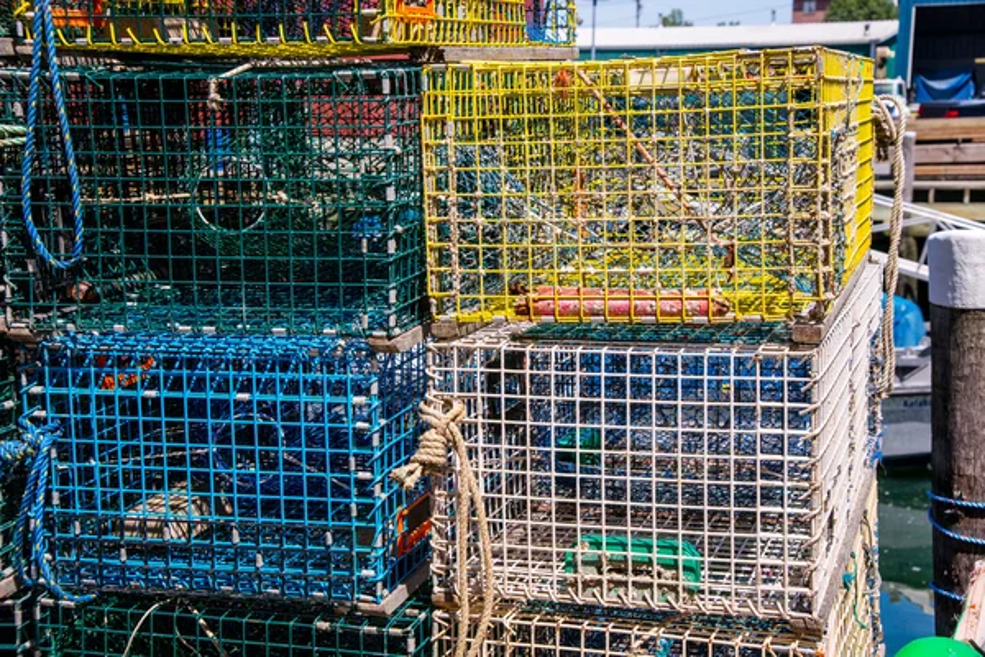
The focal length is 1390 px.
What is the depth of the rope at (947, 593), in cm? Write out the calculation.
Edge pixels: (930, 587), (965, 598)
Physical span ≈ 13.4 cm
Span in pixels = √((965 − 930)² + (598 − 587)²) = 37 px
Depth = focal length × physical span ÷ span in pixels = 1390 × 13.4 ÷ 37 = 503.4 cm
